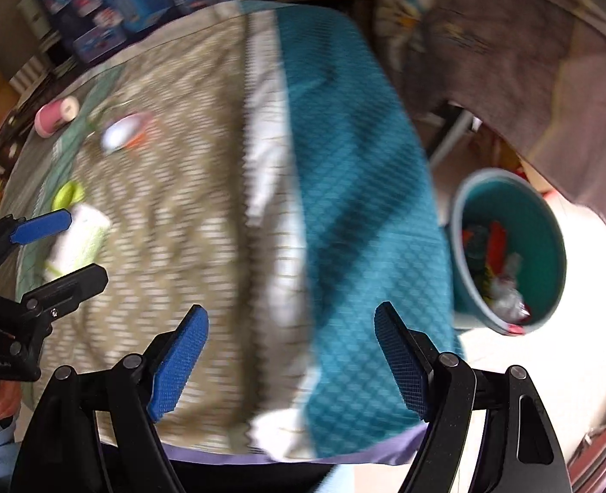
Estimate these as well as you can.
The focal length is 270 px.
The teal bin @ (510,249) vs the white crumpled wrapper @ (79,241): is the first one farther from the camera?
Yes.
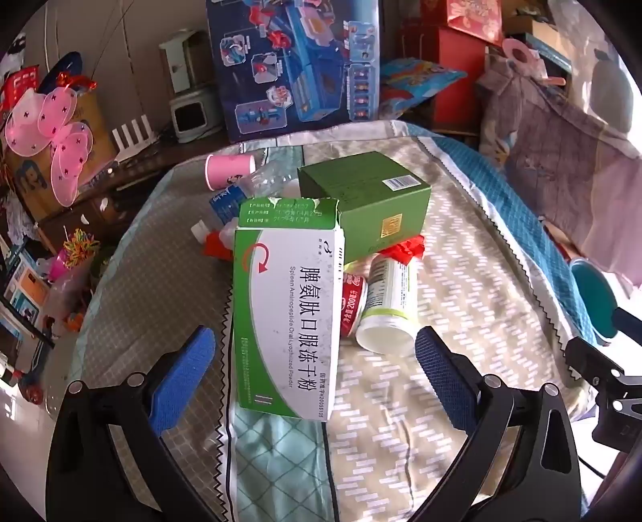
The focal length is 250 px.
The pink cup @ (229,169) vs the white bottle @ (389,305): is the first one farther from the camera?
Yes.
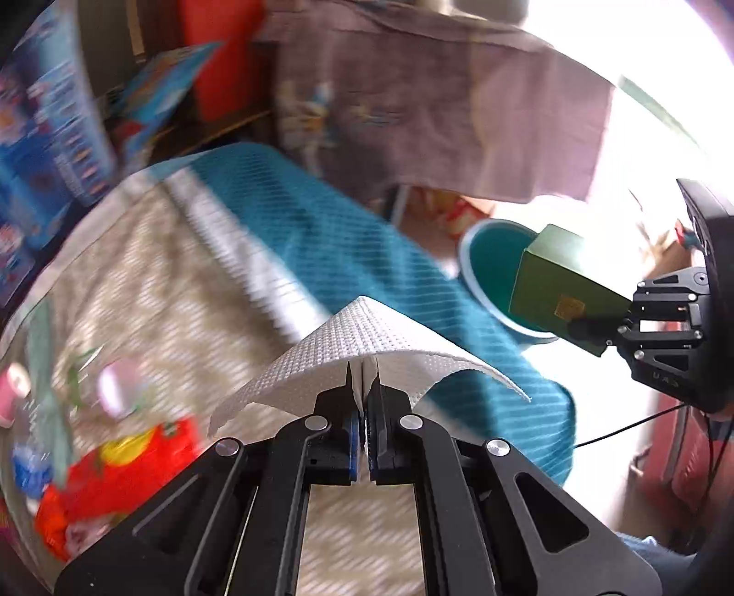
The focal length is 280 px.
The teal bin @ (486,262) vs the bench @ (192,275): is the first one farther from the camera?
Yes.
